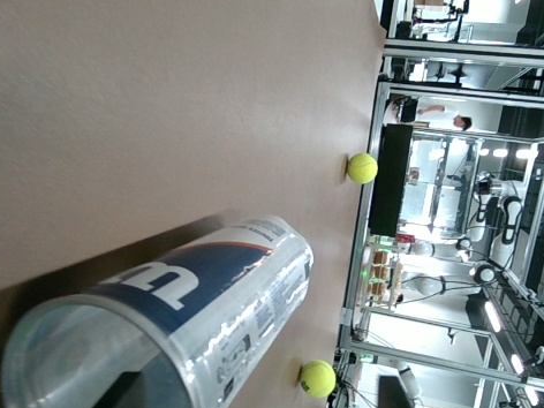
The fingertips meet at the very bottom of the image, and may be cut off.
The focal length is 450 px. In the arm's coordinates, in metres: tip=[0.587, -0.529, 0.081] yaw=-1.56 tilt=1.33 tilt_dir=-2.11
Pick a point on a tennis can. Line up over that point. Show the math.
Tennis can: at (182, 323)
Where the gripper would land: (220, 394)
Error right in the image ≈ 0.004 m
Error up in the image ≈ 0.029 m
Image right, in the arm's axes = (cos(yaw), sin(yaw)) = (cos(-1.56), sin(-1.56)) = (0.011, -1.000)
Image up, in the arm's axes = (-sin(yaw), cos(yaw)) = (1.000, 0.011)
Move = error right × image right + error up × image up = 0.004 × (0.011, -1.000) + 0.029 × (1.000, 0.011) = (0.029, -0.004) m
Goal = tip + move = (0.587, -0.529) + (0.029, -0.004) = (0.616, -0.533) m
Length of the move = √(0.029² + (-0.004)²) = 0.029 m
Lined up before the move (within 0.02 m)? 0.029 ≥ 0.02, so no
